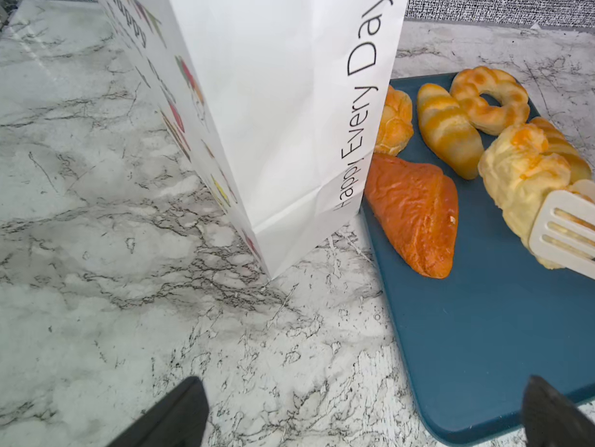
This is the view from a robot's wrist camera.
What depth does the camera see pixel (50, 143) at? (Unit: inches)
15.9
How far apart, point to point, are the white paper bag @ (275, 63) and the pale pastry @ (521, 179)? (Unit: inches)
8.0
What's the z-distance of pixel (580, 251) from the camera? (Unit: inches)
7.9
Which one is closer to the lens, the pale pastry @ (521, 179) or pixel (493, 108), in this image?
pale pastry @ (521, 179)
Distance of the white paper bag @ (275, 63) from the lens? (Unit: inches)
5.3
Guess how far pixel (328, 198) is from the lens. (Unit: inches)
10.5
Please tell me the depth of pixel (343, 354) as seen from the camera. (Unit: inches)
11.5
